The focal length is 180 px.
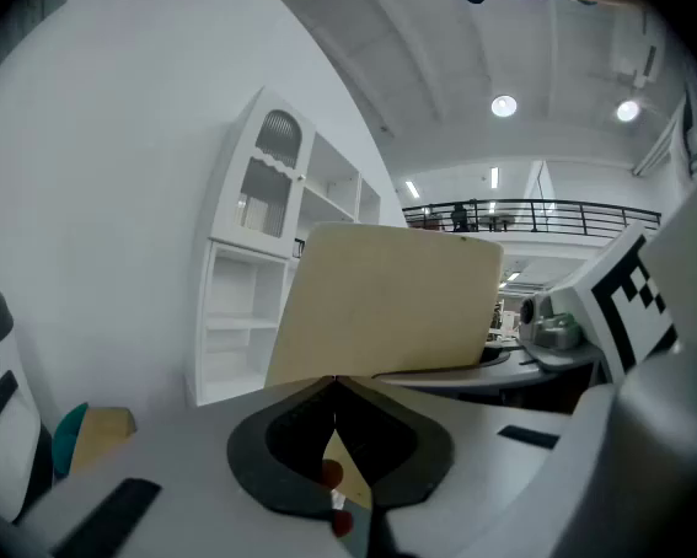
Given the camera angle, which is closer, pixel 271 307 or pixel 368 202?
pixel 271 307

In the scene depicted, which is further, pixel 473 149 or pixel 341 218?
pixel 473 149

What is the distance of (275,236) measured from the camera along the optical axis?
24.25 inches

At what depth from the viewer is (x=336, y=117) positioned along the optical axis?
1233mm

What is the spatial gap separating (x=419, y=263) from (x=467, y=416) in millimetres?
87

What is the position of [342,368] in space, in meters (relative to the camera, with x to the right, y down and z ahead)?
(-0.004, 0.062, 0.121)

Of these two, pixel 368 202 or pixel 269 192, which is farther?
pixel 368 202

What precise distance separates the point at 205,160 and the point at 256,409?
91.5cm

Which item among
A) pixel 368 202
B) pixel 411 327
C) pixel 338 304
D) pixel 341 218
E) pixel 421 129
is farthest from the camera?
pixel 421 129

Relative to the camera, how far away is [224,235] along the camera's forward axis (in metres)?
0.466

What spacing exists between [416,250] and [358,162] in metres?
1.695

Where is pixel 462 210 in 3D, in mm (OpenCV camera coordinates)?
(2948, -1759, 4289)

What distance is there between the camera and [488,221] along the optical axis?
4.010 m

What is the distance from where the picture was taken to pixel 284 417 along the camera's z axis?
0.199 ft

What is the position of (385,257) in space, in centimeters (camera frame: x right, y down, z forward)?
(2.5, -1.5, 12.5)

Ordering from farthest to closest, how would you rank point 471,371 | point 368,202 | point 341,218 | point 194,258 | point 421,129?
point 421,129
point 368,202
point 341,218
point 194,258
point 471,371

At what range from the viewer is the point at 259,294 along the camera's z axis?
743 millimetres

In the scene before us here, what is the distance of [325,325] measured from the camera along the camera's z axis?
0.437 feet

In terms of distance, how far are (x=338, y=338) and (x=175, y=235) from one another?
75.0 cm

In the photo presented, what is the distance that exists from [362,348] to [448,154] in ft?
19.868

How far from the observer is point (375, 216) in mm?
1258

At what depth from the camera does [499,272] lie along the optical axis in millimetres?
98

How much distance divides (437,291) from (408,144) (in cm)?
576.0
